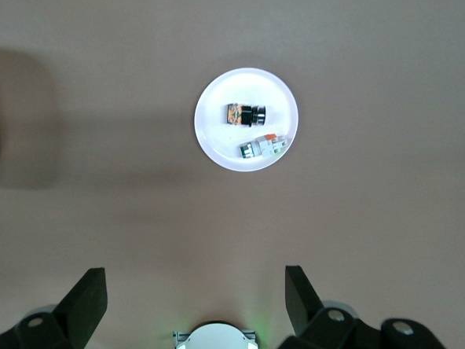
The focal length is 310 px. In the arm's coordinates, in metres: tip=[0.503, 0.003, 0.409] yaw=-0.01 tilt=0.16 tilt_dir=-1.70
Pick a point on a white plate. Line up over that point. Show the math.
White plate: pixel (247, 86)
Spot straight below the gripper: (211, 133)
Offset right in the picture ≈ 0.064 m
Offset up in the picture ≈ 0.084 m
Picture right, in the arm's axes = (cos(yaw), sin(yaw)) = (cos(-0.01), sin(-0.01)) = (1.000, -0.010)
Picture up, in the arm's axes = (-sin(yaw), cos(yaw)) = (0.010, 1.000)
Move = offset right · picture right + offset up · picture up = 0.064 · (1.000, -0.010) + 0.084 · (0.010, 1.000) = (0.065, 0.083) m
Goal = tip + move = (0.503, 0.003) + (0.065, 0.083) = (0.568, 0.086) m
Length of the move = √(0.065² + 0.083²) = 0.105 m
Already lined up (within 0.02 m)? 0.105 ≥ 0.02, so no
